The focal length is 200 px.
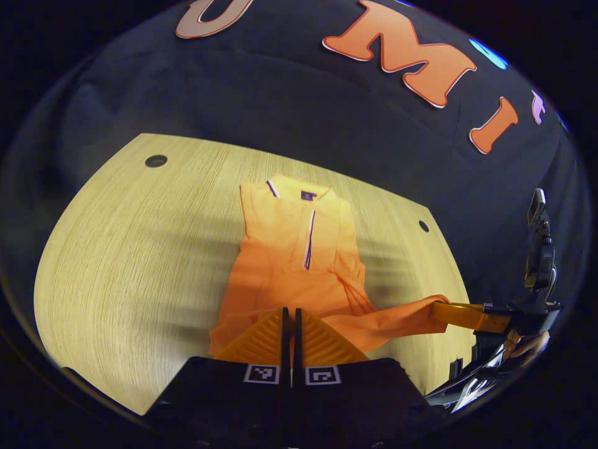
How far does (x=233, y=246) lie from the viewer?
0.312m

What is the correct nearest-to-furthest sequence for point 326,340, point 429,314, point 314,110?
point 326,340 < point 429,314 < point 314,110

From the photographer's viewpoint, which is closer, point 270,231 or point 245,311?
point 245,311

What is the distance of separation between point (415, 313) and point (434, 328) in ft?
0.151

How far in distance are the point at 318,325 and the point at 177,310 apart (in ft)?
0.681

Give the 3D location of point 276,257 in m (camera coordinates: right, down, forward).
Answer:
(-0.036, 0.061, 0.317)

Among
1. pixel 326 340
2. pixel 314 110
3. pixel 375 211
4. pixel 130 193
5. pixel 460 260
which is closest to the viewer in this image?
pixel 326 340

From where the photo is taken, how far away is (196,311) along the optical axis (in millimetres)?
219

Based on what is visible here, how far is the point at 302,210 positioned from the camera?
1.367 ft

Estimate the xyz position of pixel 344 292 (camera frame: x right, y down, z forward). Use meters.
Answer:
(0.079, 0.133, 0.320)

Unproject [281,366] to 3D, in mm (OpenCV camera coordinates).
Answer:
(-7, 73, 69)

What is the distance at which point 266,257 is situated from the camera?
1.022 feet

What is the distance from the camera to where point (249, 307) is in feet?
0.806

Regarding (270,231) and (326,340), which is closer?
(326,340)

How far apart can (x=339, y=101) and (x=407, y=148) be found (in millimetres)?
232

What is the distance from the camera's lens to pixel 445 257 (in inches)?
21.23

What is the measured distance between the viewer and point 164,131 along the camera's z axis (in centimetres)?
41.8

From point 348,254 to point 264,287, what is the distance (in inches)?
7.28

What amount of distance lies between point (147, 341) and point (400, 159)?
2.344 feet

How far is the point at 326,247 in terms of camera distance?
0.369 meters

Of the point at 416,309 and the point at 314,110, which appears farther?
the point at 314,110

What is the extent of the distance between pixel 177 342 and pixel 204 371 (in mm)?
199

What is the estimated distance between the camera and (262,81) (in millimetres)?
332
